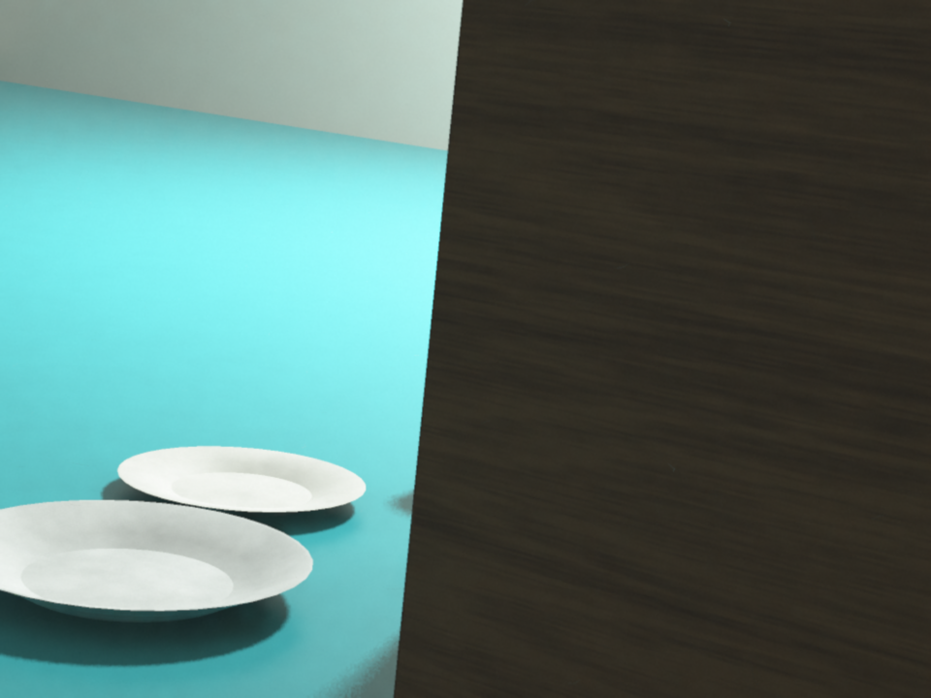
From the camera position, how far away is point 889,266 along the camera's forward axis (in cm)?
76.8

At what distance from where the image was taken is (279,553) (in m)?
1.264

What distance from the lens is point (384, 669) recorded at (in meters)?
1.118

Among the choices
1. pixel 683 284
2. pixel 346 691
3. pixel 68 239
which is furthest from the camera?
pixel 68 239

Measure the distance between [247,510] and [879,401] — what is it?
2.253ft

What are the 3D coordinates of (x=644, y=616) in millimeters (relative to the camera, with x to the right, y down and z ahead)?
(80, 120, 847)

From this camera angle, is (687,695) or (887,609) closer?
(887,609)

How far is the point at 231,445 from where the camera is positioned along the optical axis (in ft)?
5.321

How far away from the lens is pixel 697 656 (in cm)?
83.4

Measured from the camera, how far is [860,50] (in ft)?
2.515

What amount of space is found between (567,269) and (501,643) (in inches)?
7.14

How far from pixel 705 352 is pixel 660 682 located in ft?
0.498

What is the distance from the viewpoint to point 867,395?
779mm

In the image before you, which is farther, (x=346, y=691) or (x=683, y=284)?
(x=346, y=691)

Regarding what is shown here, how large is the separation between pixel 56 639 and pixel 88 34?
5066 mm

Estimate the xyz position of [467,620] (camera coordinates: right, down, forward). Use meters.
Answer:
(0.001, 0.130, 0.900)

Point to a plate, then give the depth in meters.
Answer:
[241,480], 1.496 meters

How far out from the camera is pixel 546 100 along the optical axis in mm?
850
